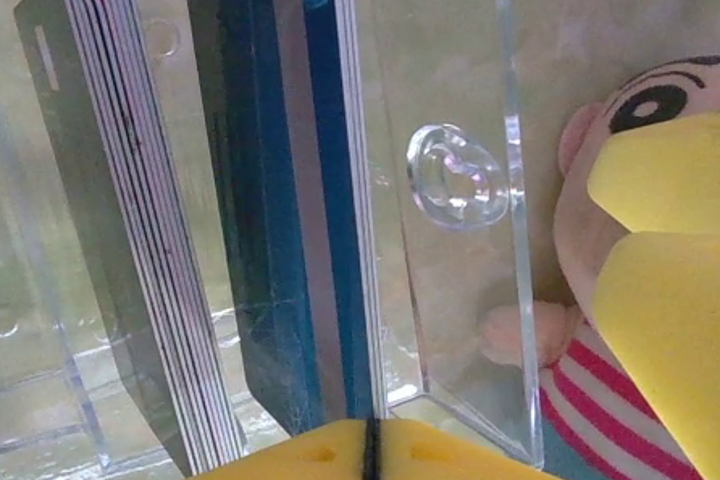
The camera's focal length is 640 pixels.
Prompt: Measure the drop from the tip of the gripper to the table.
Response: 97 millimeters

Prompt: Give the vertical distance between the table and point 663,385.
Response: 120 millimeters

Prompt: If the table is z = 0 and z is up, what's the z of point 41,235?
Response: 0 millimeters

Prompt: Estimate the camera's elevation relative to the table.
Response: 175 millimeters

